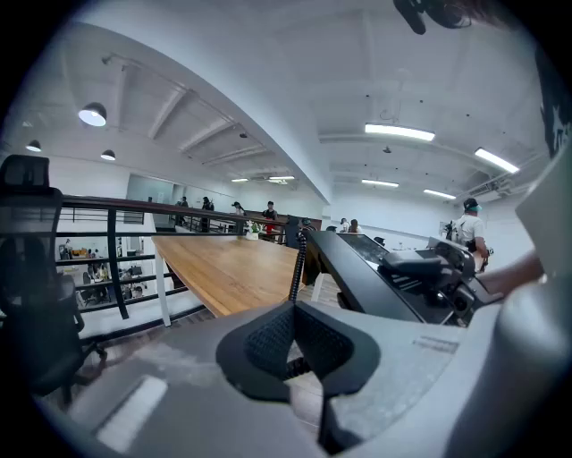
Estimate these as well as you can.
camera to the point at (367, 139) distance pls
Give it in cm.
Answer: 286.1 centimeters.
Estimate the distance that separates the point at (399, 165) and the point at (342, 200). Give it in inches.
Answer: 114.3 inches.
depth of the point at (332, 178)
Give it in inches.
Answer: 234.7 inches.
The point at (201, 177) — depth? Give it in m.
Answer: 6.301 meters.
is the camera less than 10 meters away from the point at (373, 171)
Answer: Yes.
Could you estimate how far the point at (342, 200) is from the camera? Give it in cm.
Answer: 614.6 centimeters.
